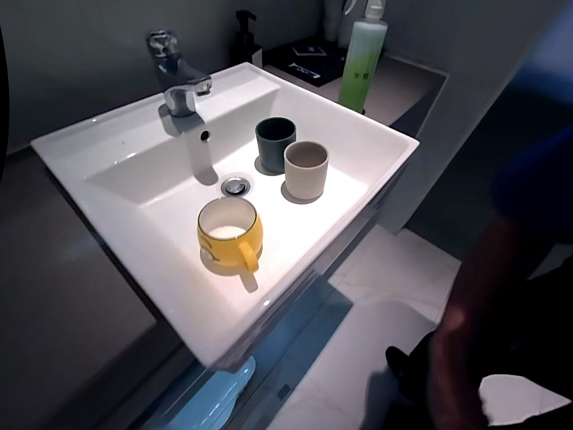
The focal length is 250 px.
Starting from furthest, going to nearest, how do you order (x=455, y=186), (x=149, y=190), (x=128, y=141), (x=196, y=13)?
(x=455, y=186) → (x=196, y=13) → (x=149, y=190) → (x=128, y=141)

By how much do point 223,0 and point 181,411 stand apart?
1.33 m

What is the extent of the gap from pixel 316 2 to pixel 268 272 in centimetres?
96.9

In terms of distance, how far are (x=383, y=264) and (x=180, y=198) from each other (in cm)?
108.6

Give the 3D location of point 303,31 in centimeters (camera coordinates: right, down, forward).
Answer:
(6.4, -69.5, 93.4)

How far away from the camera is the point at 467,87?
835mm

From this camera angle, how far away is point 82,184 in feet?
1.22

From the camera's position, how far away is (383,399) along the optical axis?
36.55 inches

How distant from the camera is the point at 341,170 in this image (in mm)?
546

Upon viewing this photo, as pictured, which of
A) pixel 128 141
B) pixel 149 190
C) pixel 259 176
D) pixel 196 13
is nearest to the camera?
pixel 128 141

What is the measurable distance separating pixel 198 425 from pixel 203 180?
88.7cm

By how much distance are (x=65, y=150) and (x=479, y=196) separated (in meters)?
1.26

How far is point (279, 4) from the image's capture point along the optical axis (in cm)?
77.5

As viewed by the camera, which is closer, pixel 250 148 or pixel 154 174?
pixel 154 174

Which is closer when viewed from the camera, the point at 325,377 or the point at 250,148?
the point at 250,148

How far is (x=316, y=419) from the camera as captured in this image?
863mm

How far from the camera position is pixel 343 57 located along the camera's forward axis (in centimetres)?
85.1

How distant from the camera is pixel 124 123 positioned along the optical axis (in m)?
0.46

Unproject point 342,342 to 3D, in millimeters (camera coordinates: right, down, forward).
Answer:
(239, 546, 1059)

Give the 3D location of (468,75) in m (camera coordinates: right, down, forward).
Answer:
(0.600, -0.458, 0.814)

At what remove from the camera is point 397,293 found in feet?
3.93

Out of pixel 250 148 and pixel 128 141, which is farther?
pixel 250 148

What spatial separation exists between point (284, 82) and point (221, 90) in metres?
0.15
